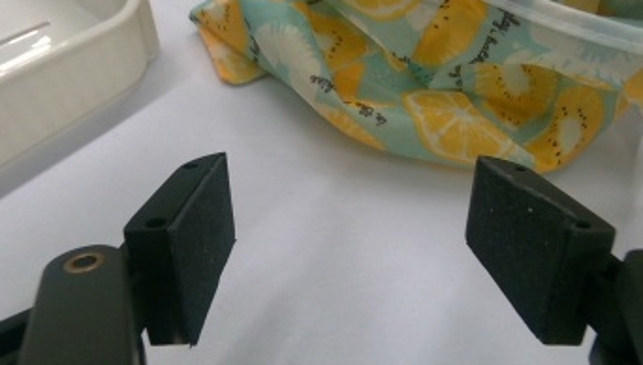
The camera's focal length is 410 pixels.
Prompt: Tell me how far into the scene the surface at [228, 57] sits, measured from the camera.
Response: 212 mm

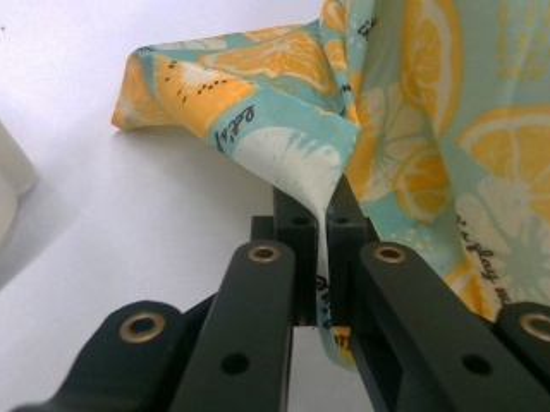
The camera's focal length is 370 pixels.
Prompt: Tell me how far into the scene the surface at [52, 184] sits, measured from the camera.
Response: 154 mm

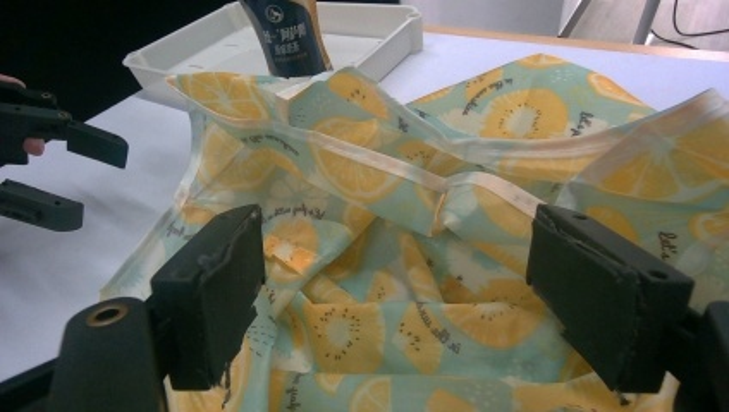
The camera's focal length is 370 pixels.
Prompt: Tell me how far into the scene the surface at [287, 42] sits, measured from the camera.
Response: 292 mm

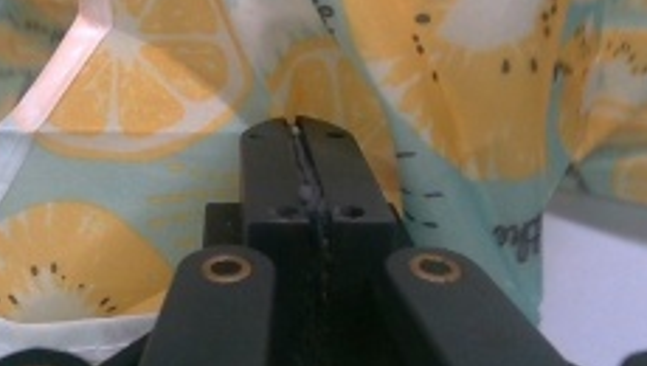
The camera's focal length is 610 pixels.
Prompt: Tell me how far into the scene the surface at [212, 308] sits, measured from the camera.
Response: 65 mm

